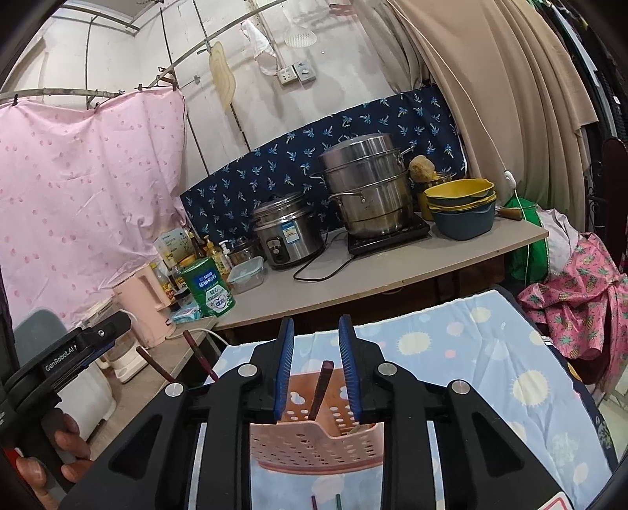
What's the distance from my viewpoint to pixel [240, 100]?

Roughly 1.046 m from the viewpoint.

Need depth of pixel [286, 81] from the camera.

Its depth is about 0.961 m.

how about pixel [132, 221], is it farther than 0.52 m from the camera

Yes

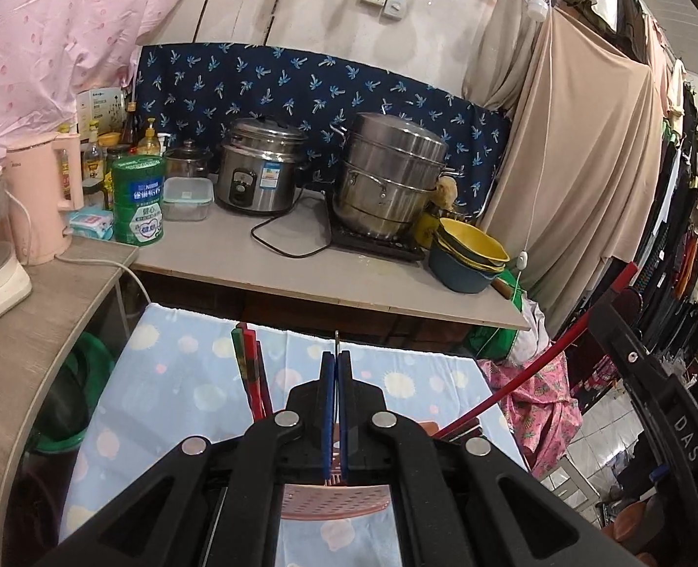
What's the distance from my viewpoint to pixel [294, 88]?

Roughly 0.854 m from the viewpoint.

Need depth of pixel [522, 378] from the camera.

Its depth is about 0.175 m.

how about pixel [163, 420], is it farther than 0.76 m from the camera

No

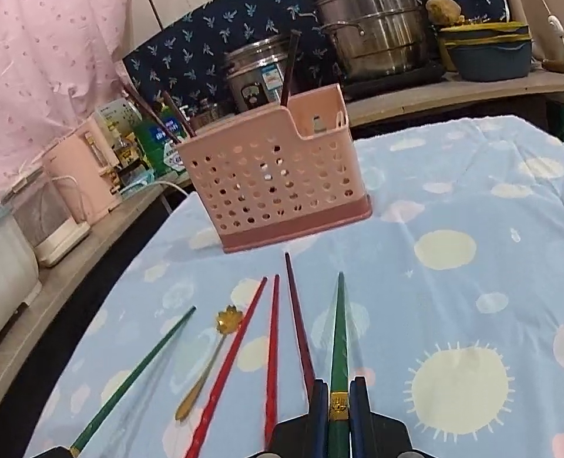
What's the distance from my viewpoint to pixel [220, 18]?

Roughly 1.206 m from the viewpoint.

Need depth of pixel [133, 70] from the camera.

Its depth is about 1.371 m.

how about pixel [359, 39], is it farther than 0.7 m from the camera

Yes

